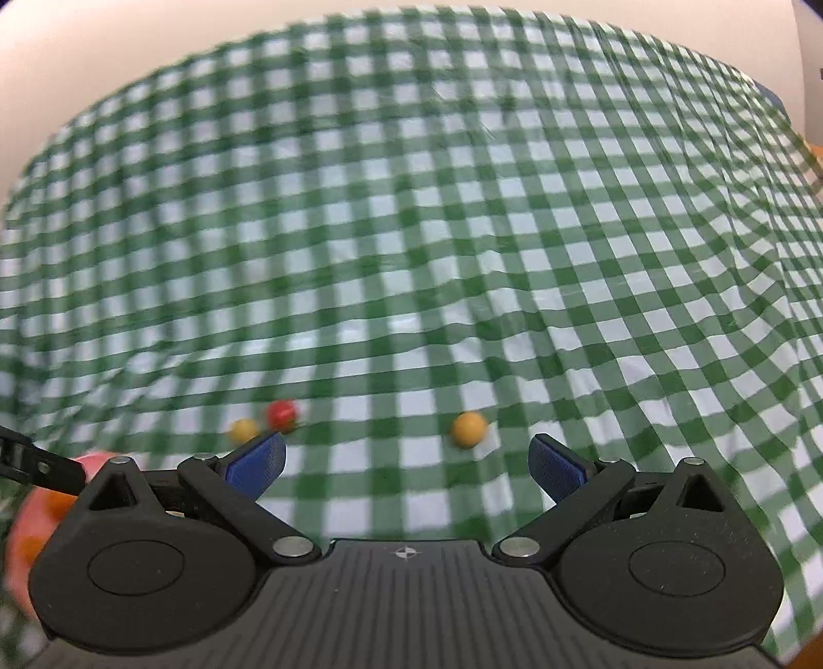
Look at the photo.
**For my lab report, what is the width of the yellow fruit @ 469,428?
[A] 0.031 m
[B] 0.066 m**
[A]

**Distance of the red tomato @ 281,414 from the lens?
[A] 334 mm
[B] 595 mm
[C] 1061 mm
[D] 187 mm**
[A]

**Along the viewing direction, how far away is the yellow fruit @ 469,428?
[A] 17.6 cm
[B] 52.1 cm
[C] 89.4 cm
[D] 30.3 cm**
[D]

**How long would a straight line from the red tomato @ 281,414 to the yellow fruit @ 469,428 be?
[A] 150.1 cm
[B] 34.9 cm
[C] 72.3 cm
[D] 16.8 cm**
[D]

